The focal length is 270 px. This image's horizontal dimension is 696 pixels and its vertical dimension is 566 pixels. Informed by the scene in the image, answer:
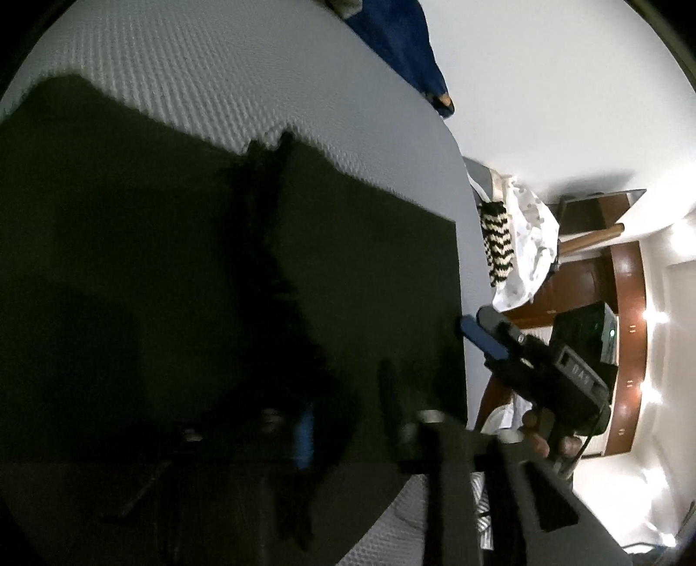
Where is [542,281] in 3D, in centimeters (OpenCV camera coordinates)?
(97.7, -7.3, 110.7)

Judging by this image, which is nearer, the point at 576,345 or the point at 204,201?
the point at 204,201

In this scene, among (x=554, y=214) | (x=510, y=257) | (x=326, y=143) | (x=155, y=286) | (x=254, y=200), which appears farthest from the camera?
(x=554, y=214)

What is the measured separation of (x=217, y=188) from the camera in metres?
0.102

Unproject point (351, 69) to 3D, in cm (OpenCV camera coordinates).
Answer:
(0.3, -25.1, 22.0)

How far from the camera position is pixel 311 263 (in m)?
0.134

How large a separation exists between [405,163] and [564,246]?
8.737 feet

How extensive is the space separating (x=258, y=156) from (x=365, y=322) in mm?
107

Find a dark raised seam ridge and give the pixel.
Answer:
(270, 227)

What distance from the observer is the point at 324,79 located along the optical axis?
0.587 feet

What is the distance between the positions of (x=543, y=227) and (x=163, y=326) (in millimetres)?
1429

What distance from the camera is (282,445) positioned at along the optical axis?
0.222ft

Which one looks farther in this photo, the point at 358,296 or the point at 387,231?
the point at 387,231

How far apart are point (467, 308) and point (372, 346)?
294 millimetres

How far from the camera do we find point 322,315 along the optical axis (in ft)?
0.436

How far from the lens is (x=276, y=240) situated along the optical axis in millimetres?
123

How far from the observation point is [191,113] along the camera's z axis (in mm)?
92

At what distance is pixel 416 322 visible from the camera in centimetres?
17.4
